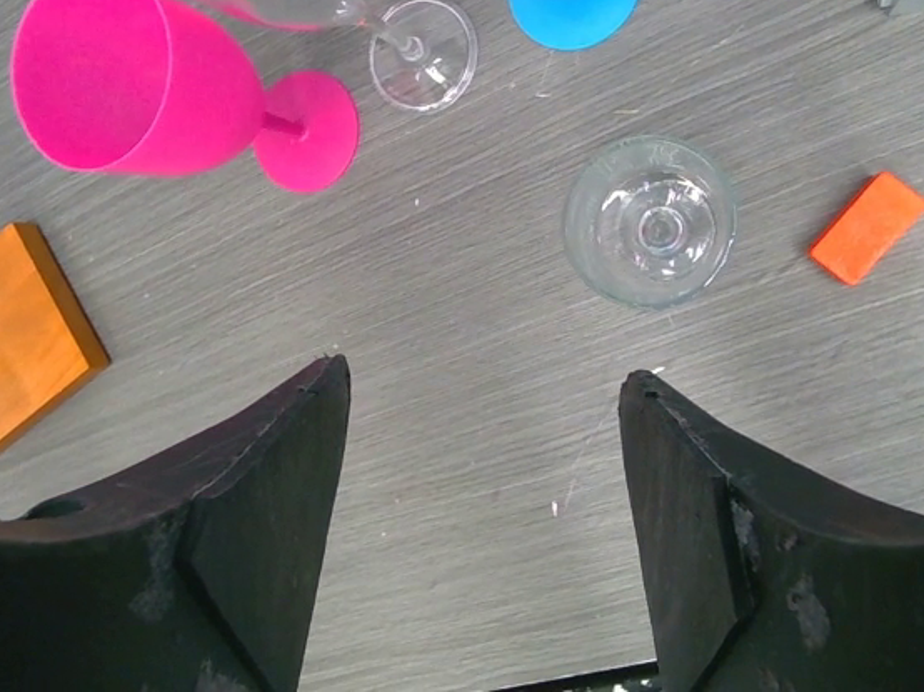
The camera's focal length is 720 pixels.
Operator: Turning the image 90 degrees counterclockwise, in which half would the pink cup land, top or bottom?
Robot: bottom
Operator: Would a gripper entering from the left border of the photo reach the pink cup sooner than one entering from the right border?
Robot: yes
